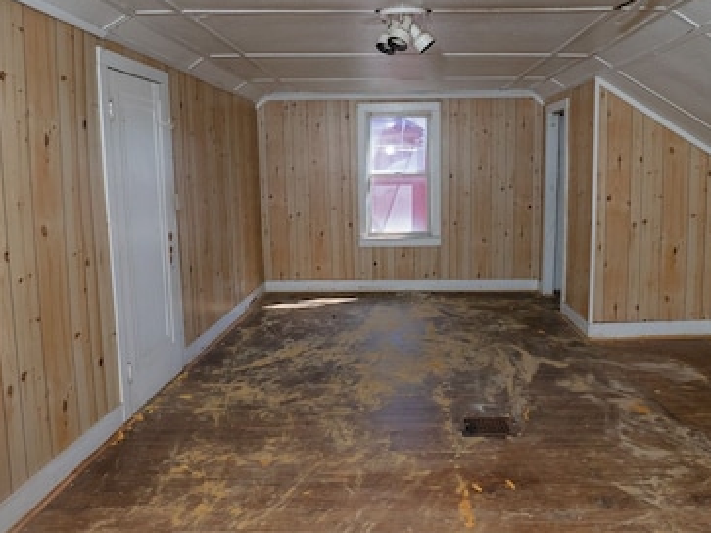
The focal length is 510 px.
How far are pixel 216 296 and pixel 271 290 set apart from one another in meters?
1.58

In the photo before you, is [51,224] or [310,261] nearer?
[51,224]

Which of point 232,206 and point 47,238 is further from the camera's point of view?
point 232,206

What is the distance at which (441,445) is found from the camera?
277 cm

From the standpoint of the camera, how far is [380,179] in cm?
593

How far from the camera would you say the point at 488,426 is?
9.64 feet

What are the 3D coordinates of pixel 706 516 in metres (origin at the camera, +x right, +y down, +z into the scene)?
(1.45, 1.02, 2.11)

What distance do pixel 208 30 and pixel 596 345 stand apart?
12.1 feet

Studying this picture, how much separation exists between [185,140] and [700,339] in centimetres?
448

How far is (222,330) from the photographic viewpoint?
15.5ft

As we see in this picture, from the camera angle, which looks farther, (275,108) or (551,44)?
(275,108)

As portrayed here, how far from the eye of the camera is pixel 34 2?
2257 millimetres

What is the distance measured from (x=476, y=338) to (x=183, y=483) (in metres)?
2.64

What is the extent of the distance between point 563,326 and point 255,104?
4.03m

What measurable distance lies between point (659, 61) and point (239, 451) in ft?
11.2

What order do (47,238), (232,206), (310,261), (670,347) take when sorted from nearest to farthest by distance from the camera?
(47,238)
(670,347)
(232,206)
(310,261)

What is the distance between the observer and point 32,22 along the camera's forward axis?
2.29 m

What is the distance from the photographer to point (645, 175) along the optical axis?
3981mm

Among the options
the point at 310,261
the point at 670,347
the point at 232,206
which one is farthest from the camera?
the point at 310,261

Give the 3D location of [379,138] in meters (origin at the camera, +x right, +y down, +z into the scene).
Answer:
(0.30, -1.52, 5.84)

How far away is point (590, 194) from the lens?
413 centimetres

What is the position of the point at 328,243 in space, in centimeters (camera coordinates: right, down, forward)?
(-30, -30, 606)

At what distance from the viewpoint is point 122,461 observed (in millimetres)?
2784
